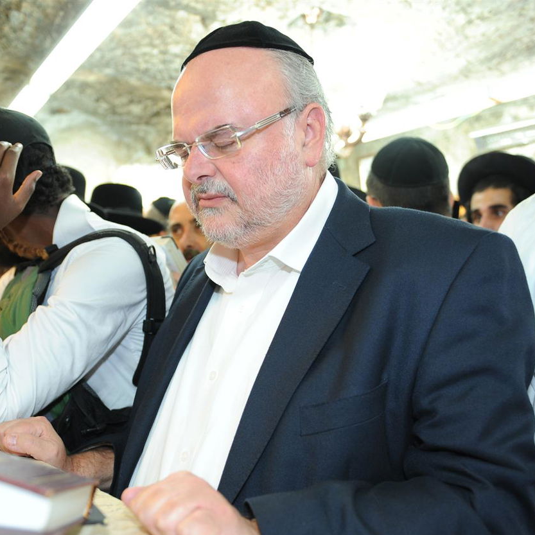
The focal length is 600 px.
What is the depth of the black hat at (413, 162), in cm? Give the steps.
Opposite edges: (370, 166), (447, 166)
Physical size: about 15.3 cm
Size in pixels = 447 - 370 = 77 px
Distance = focal length * physical size / size in pixels = 600 * 15.3 / 77 = 119.2 cm
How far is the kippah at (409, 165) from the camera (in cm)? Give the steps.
Opposite edges: (370, 165), (447, 165)
Physical size: about 15.2 cm
Size in pixels = 447 - 370 = 77 px
Distance = focal length * physical size / size in pixels = 600 * 15.2 / 77 = 118.4 cm
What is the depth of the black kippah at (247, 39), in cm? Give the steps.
Opposite edges: (181, 65), (313, 59)
Physical size: about 16.2 cm
Size in pixels = sqrt((313 - 181)^2 + (65 - 59)^2) = 132 px
Distance = focal length * physical size / size in pixels = 600 * 16.2 / 132 = 73.6 cm
